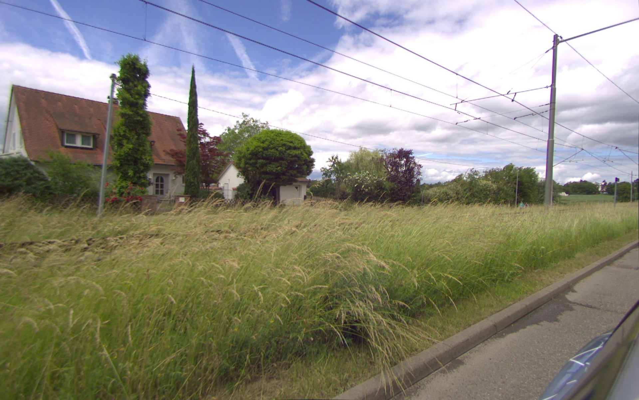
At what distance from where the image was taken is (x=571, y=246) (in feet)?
27.0

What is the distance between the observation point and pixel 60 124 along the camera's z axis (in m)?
23.8

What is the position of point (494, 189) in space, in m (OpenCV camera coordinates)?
(25.25, -0.92, 46.64)

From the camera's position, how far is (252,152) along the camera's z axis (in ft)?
77.7

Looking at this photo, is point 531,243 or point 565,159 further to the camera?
point 565,159

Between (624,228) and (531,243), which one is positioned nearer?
(531,243)

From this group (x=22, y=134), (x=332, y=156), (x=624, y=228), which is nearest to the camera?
(x=624, y=228)

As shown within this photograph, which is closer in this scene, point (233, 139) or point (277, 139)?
point (277, 139)

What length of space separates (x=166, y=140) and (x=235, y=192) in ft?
29.8

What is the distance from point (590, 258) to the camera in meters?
7.62

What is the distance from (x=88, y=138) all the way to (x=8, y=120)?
702 centimetres

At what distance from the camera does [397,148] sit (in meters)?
34.1

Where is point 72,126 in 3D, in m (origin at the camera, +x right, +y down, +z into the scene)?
(-17.92, -4.97, 24.43)

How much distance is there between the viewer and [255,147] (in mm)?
23355

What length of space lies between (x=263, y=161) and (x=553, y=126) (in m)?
17.0

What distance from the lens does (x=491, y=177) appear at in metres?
50.2

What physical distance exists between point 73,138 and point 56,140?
976 mm

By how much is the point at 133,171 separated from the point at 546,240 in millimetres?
19619

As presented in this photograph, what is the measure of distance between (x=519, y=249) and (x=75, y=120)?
1193 inches

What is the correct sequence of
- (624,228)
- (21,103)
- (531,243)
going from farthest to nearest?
(21,103)
(624,228)
(531,243)

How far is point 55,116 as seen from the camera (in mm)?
24715

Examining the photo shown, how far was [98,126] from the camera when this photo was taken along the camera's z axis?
88.3ft

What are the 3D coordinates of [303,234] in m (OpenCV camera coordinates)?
(-0.16, 0.51, 4.50)
